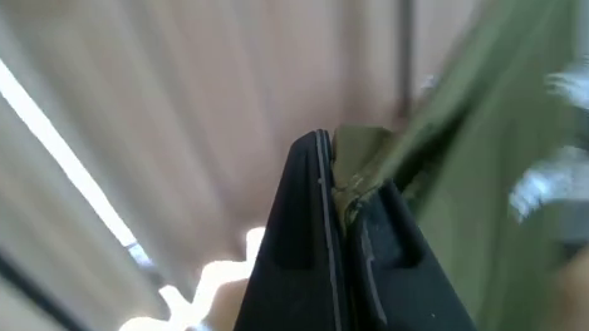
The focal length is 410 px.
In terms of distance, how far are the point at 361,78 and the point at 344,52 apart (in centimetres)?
10.3

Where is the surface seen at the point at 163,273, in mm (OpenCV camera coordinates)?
(-338, 281, 1059)

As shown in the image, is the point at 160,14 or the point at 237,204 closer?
the point at 160,14

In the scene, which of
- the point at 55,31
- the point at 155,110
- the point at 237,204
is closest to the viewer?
the point at 55,31

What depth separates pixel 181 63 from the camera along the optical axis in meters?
0.811

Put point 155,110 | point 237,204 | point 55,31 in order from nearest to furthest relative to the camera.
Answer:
point 55,31, point 155,110, point 237,204

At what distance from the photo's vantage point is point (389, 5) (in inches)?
40.61

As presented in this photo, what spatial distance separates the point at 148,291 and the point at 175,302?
0.369 ft

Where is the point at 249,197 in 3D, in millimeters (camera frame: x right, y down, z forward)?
(-120, 84, 1082)

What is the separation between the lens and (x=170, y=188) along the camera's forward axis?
3.021 ft

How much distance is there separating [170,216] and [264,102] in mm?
348

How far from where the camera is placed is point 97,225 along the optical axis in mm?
883

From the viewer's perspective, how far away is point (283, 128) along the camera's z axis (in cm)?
104.5

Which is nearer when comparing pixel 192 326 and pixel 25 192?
pixel 25 192

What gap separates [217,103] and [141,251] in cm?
41.2

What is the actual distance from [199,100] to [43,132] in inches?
11.57

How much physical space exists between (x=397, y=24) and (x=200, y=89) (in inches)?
22.08

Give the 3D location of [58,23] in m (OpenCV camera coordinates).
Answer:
(-0.376, -0.227, 0.649)

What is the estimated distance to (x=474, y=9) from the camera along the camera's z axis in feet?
3.953

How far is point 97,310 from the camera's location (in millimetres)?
997

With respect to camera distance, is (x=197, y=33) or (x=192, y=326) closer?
(x=197, y=33)

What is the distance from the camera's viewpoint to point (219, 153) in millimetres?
966

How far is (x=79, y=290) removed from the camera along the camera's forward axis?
0.944 m
